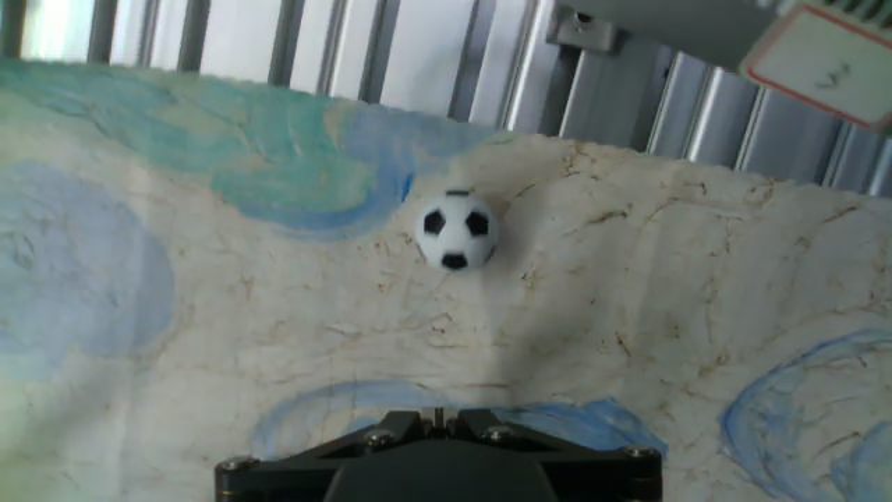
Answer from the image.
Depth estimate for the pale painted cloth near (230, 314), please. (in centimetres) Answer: roughly 28.9 cm
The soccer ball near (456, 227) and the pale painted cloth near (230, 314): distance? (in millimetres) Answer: roughly 116 mm
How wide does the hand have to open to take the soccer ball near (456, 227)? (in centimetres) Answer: roughly 3.3 cm
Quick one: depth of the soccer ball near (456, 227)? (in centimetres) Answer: roughly 25.1 cm
